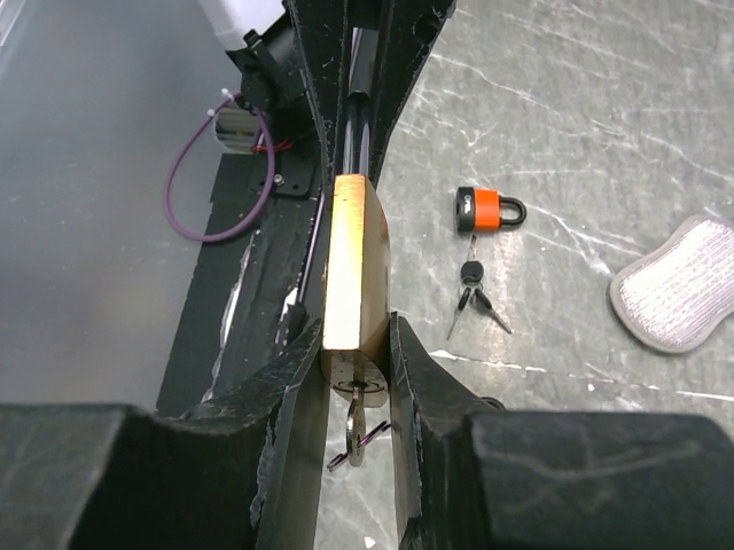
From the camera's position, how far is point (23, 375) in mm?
467

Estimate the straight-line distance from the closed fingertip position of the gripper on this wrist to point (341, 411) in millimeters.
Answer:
306

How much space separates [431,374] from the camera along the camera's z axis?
0.095 m

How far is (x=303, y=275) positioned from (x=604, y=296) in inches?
12.07

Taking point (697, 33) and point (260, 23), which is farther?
point (697, 33)

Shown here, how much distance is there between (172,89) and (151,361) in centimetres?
34.8

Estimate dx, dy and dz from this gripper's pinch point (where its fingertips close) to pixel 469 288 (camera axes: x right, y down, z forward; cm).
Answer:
(9.8, -0.3, 29.6)

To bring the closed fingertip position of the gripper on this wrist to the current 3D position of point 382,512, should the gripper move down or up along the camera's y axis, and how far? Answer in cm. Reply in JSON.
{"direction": "down", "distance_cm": 19.5}

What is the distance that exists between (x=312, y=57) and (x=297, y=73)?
0.309 m

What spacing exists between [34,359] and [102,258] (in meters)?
0.124

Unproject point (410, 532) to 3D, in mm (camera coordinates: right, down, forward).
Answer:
(6, 45, 78)

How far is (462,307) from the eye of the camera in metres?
0.448

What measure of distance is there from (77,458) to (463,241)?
0.461m

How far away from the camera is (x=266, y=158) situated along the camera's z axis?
0.520 m

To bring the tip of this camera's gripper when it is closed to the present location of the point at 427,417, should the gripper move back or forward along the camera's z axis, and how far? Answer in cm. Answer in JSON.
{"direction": "back", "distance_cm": 8.0}

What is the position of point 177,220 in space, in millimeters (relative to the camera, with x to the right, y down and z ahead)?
(-225, -59, 511)

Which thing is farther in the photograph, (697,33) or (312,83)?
(697,33)

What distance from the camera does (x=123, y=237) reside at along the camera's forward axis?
0.510 metres

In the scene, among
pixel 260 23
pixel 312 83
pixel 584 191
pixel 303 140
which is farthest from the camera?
pixel 303 140

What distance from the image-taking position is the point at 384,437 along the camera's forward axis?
1.375ft

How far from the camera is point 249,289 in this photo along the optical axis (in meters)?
0.476

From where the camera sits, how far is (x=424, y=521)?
0.066m

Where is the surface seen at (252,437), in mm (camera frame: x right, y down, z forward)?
(-17, 22, 61)

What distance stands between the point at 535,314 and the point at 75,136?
591mm

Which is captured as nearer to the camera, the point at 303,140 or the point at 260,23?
the point at 260,23

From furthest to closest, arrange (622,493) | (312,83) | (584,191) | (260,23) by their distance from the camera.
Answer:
(584,191) > (260,23) > (312,83) > (622,493)

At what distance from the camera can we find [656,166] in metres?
0.484
